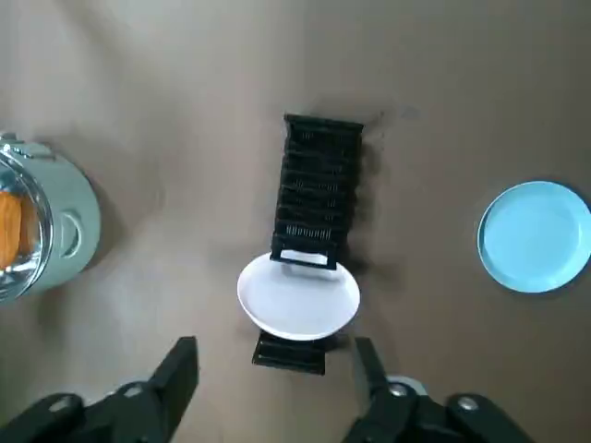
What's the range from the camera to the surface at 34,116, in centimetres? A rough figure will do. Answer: 64cm.
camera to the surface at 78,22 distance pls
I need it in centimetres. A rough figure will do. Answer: 62cm.
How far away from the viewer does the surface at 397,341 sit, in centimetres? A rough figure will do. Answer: 64cm.
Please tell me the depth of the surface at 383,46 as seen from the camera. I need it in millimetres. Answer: 586mm.
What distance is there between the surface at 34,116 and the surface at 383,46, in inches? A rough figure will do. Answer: 25in.
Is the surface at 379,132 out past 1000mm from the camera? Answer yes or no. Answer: No.
